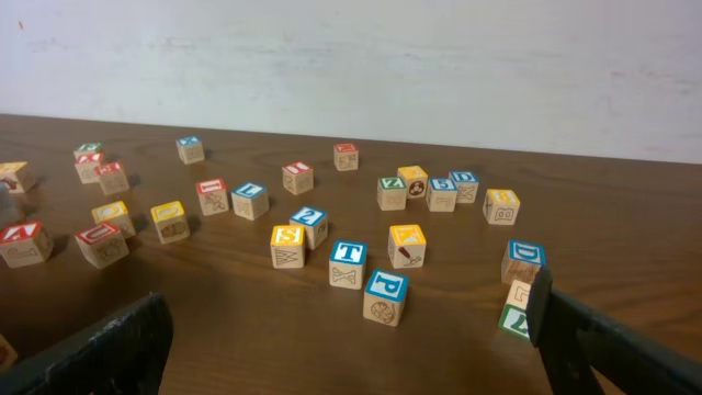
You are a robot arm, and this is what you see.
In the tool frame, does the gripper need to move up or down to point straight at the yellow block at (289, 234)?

Down.

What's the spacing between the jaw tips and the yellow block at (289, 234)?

About 257 mm.

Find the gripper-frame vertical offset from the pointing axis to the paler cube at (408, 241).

110 mm down.

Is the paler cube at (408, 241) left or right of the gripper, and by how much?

57 mm to the right.

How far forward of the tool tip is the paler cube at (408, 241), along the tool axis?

About 221 mm.

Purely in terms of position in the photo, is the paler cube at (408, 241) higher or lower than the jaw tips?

Higher.

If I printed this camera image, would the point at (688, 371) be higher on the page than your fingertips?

No.

